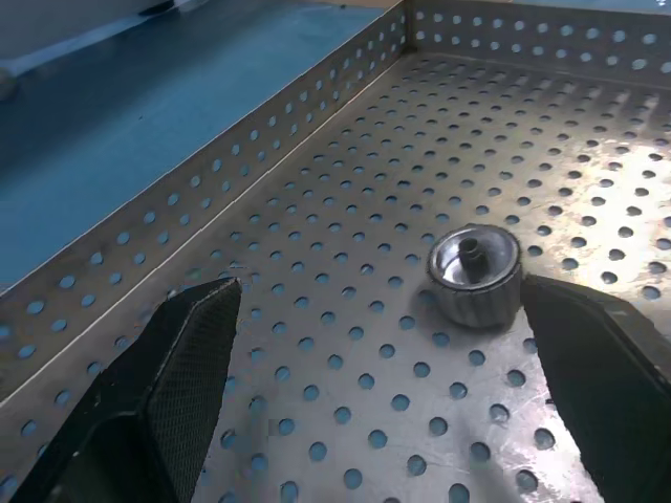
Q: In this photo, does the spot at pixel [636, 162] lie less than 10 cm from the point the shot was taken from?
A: no
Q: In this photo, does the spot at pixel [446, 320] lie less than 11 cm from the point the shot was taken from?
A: no
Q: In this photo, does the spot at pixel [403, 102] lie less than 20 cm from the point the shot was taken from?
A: no
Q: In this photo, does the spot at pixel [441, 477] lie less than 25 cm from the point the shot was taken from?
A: yes
